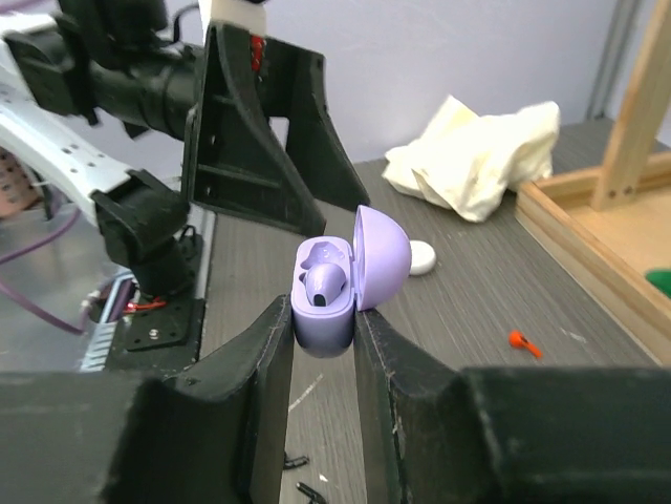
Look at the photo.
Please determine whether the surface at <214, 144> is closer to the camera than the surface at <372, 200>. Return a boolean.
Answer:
true
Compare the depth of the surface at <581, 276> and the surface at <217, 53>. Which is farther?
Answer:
the surface at <581, 276>
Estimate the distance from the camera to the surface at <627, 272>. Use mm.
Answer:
approximately 380 millimetres
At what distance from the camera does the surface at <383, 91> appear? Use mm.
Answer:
approximately 713 millimetres
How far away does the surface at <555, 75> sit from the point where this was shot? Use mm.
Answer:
approximately 733 millimetres
